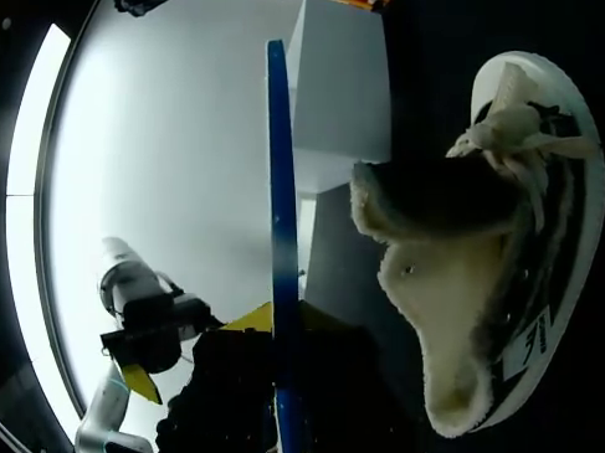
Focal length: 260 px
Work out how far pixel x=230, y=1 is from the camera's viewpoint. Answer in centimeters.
134.4
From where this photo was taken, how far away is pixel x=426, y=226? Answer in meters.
0.077
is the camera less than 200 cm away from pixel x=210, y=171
Yep.
